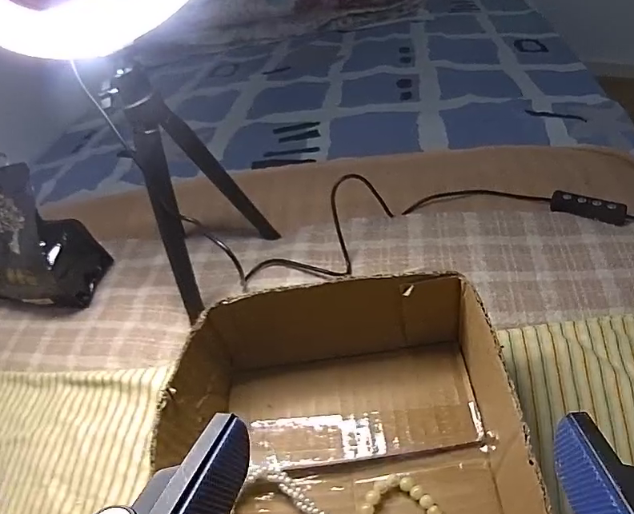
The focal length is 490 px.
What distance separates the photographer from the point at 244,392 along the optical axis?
1.024 feet

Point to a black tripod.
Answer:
(171, 205)

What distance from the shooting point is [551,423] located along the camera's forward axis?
249 mm

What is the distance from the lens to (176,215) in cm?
37.1

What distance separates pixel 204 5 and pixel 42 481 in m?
1.00

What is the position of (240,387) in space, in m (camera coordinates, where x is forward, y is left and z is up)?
(0.316, 0.052, -0.085)

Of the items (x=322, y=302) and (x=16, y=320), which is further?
(x=16, y=320)

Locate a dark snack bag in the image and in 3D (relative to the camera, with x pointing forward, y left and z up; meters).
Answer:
[3, 245], at (0.416, 0.312, 0.017)

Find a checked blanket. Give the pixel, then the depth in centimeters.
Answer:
[571, 268], 34.2 centimeters

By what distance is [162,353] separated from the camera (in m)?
0.37

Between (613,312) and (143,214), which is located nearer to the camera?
(613,312)

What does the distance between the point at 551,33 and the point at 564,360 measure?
83.1 centimetres

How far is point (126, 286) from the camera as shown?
0.44 metres

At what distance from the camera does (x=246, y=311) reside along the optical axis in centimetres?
29.9

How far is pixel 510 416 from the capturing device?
20.9cm

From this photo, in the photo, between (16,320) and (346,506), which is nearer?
(346,506)

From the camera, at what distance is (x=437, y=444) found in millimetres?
255

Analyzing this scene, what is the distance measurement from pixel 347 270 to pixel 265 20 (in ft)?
2.70

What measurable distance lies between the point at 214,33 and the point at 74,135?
38.7 cm

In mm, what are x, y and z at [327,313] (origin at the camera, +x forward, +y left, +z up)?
(300, -6, -35)
